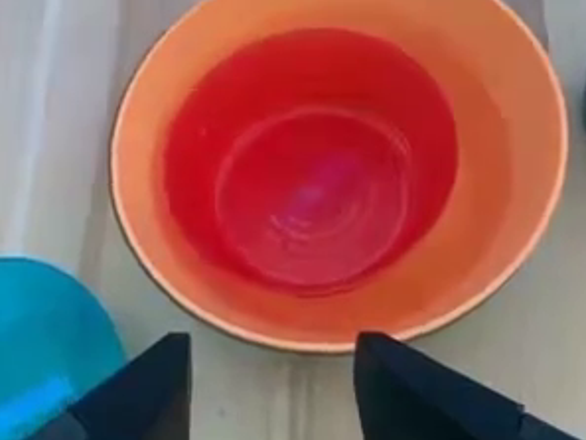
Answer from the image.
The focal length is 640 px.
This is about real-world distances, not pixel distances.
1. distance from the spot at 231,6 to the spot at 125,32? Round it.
5 in
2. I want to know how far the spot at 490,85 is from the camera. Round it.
11 in
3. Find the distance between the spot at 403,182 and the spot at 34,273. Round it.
7 in
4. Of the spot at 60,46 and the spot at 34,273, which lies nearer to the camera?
The spot at 34,273
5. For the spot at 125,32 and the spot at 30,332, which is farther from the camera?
The spot at 125,32
